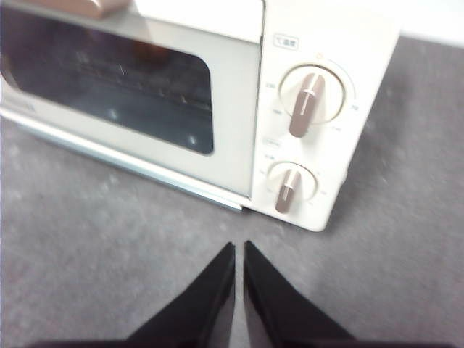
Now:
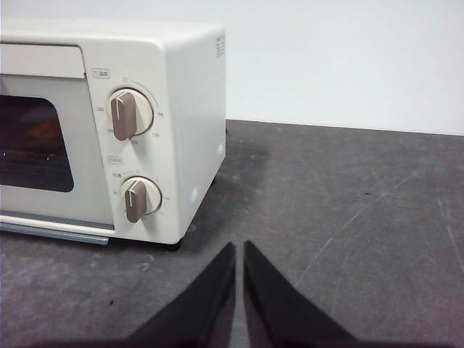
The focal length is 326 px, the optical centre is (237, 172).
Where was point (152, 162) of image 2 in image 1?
[319, 155]
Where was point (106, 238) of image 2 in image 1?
[240, 207]
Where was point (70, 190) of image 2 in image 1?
[209, 153]
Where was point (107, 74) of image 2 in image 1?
[295, 44]
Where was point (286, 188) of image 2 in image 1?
[434, 153]
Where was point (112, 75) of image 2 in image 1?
[302, 47]
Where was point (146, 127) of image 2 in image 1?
[327, 118]
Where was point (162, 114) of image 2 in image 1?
[356, 108]
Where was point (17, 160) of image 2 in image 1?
[154, 114]
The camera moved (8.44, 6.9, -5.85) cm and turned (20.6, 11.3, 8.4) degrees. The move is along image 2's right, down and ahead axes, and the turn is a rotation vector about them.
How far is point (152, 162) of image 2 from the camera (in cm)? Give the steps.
In image 1: (319, 155)
Lens distortion: small
With the camera's turn undone = (319, 155) rotated by (-20.6, -11.3, -8.4) degrees = (260, 267)
Shift in x = 260 - 152 = 108 px
Pixels from centre = 260 - 237 = 23 px
Depth = (focal length × move right - pixels from centre × move ahead) / shift = (326 × 8.44 - 23 × (-5.85)) / 108 = (2751.44 - (-134.55)) / 108 = 2885.99 / 108 = 26.7 cm
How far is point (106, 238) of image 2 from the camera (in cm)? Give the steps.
In image 1: (240, 207)
Lens distortion: small
With the camera's turn undone = (240, 207) rotated by (-20.6, -11.3, -8.4) degrees = (186, 342)
Shift in y = 342 - 238 = 104 px
Pixels from centre = 342 - 172 = 170 px
Depth = (focal length × move down - pixels from centre × move ahead) / shift = (326 × 6.9 - 170 × (-5.85)) / 104 = (2249.4 - (-994.5)) / 104 = 3243.9 / 104 = 31.2 cm
